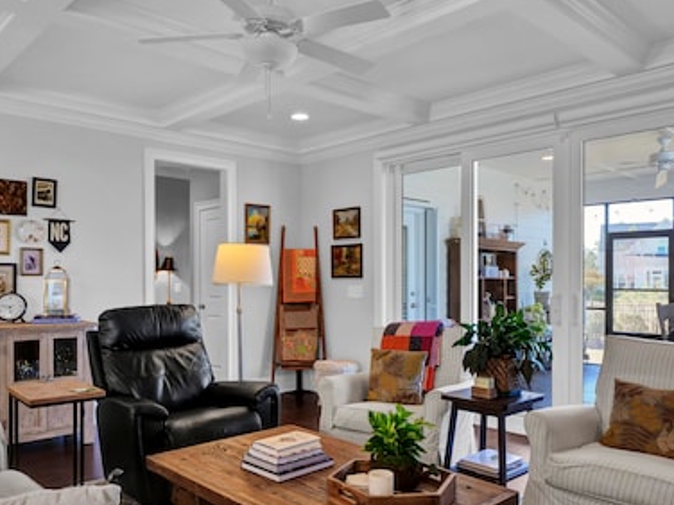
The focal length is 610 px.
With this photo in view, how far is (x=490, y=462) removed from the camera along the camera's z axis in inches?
139

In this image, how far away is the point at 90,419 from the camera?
4.36 metres

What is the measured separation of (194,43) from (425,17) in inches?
52.1

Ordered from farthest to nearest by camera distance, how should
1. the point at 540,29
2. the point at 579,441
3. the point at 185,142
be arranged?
the point at 185,142
the point at 540,29
the point at 579,441

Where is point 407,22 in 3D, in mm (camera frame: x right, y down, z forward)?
(364, -1180, 3192)

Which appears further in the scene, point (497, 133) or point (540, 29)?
point (497, 133)

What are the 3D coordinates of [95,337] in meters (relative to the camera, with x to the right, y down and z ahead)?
(-1.39, 0.50, 3.49)

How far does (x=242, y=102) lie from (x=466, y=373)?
251 centimetres

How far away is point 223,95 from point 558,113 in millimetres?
2387

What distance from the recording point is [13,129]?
4.56 meters

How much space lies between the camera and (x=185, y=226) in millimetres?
7650

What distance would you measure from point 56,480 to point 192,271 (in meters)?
3.70

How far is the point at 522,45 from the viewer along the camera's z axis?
3.69 meters

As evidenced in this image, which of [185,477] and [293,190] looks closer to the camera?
[185,477]

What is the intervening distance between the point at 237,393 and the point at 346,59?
196 centimetres

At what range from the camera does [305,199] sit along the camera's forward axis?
640 cm

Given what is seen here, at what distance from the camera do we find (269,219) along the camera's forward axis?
6.16 m

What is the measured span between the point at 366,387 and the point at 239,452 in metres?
1.49

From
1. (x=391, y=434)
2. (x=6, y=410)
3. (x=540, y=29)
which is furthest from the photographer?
(x=6, y=410)

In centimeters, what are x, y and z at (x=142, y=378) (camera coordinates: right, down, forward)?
(-111, 72, 343)

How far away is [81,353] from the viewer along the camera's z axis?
4.44 meters

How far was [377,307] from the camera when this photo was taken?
5.60 meters

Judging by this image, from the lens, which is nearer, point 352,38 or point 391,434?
point 391,434
